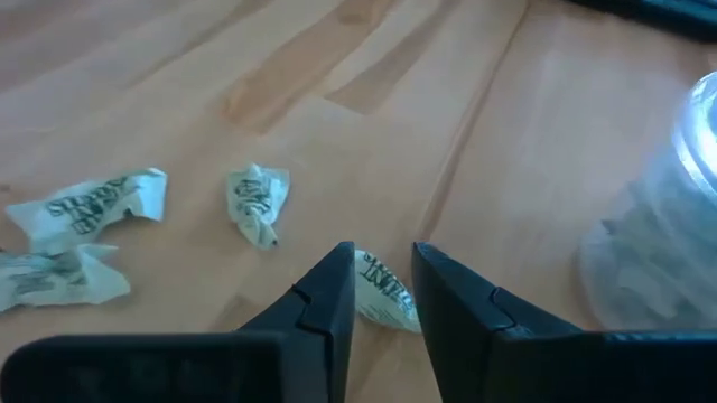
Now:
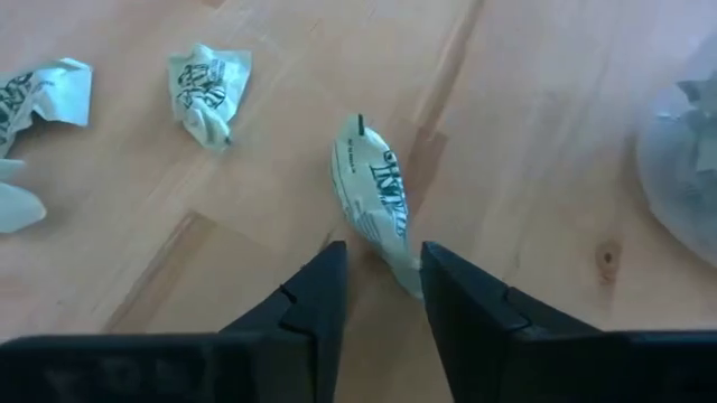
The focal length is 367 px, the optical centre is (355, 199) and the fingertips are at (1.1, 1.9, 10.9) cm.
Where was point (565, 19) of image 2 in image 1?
[526, 160]
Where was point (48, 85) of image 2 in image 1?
[140, 189]
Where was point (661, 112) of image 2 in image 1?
[593, 240]
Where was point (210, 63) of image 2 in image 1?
[261, 179]
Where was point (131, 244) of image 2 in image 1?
[191, 319]
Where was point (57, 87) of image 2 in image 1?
[145, 191]
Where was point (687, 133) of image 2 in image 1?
[610, 258]
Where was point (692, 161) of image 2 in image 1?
[615, 279]
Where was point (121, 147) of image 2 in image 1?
[186, 240]
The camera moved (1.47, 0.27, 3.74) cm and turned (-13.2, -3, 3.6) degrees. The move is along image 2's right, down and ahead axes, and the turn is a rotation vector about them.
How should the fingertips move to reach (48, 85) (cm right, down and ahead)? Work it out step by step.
In image 1: (140, 189)
Lens distortion: small
With the camera's turn undone = (140, 189) rotated by (13.2, 3, -3.6) degrees = (157, 117)
Disparity in x = 157 - 48 = 109 px
Pixels from centre = 157 - 355 = -198 px
Depth = (focal length × move right - pixels from centre × move ahead) / disparity = (367 × 1.47 - (-198) × 3.74) / 109 = (539.49 - (-740.52)) / 109 = 1280.01 / 109 = 11.7 cm
Right of the camera = (x - centre x) × depth / focal length = (48 - 355) × 11.7 / 367 = -9.8 cm
Down from the camera = (y - centre y) × depth / focal length = (85 - 199) × 11.7 / 367 = -3.6 cm
Offset = (right, down, depth) - fingertips = (-9.8, -3.6, 11.7) - (1.1, 1.9, 10.9) = (-10.9, -5.5, 0.8) cm
Is that point where the fingertips would close? no
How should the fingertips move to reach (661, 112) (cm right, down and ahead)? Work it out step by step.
In image 1: (593, 240)
Lens distortion: small
With the camera's turn undone = (593, 240) rotated by (13.2, 3, -3.6) degrees = (622, 139)
Disparity in x = 622 - 661 = -39 px
Pixels from centre = 622 - 355 = 267 px
Depth = (focal length × move right - pixels from centre × move ahead) / disparity = (367 × 1.47 - 267 × 3.74) / (-39) = (539.49 - 998.58) / (-39) = -459.09 / (-39) = 11.8 cm
Right of the camera ≈ 10.0 cm
Down from the camera ≈ -2.8 cm
Offset = (right, down, depth) - fingertips = (10.0, -2.8, 11.8) - (1.1, 1.9, 10.9) = (8.9, -4.7, 0.9) cm
Is that point where the fingertips would close? no
